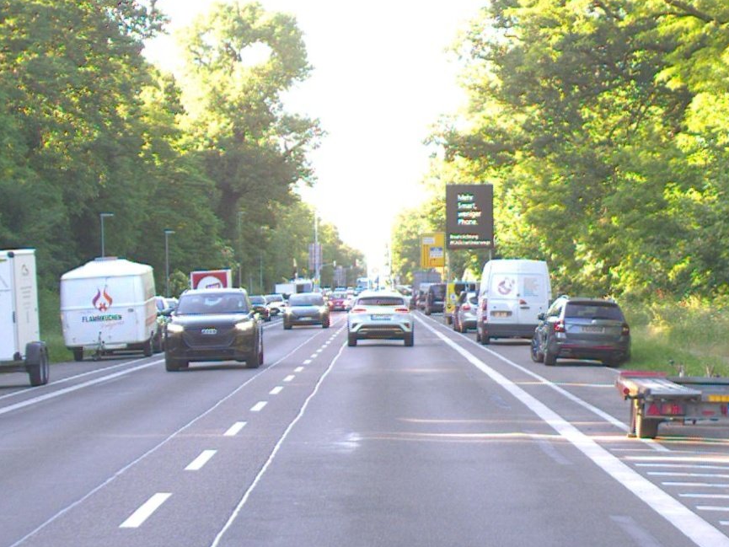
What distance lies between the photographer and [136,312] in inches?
2848

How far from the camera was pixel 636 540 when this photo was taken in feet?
58.2

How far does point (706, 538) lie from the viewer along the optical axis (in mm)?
18049

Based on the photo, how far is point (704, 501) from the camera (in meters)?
21.2

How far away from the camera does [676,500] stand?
21374mm

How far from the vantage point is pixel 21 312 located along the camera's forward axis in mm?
49814

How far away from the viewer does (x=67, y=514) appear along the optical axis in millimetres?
19900
